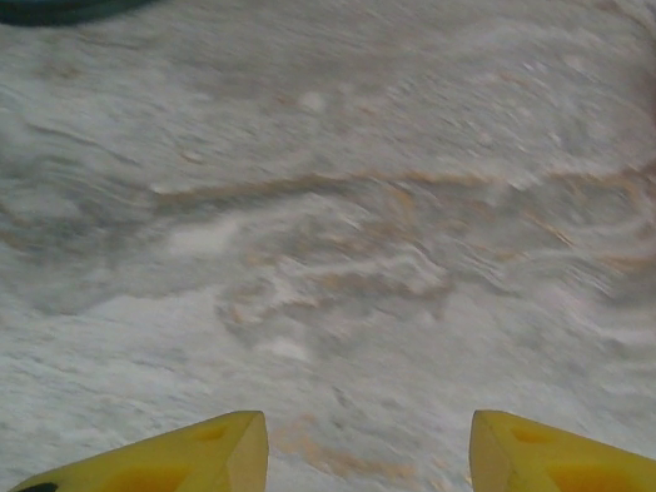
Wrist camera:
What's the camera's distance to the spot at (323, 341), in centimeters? Approx. 22.1 cm
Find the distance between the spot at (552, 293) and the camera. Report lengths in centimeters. Approx. 21.4 cm
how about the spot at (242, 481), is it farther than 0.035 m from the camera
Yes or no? Yes
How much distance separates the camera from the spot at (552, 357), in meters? Approx. 0.211 m
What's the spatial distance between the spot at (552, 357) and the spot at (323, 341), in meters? Approx. 0.102 m
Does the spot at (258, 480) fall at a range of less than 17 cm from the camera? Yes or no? Yes
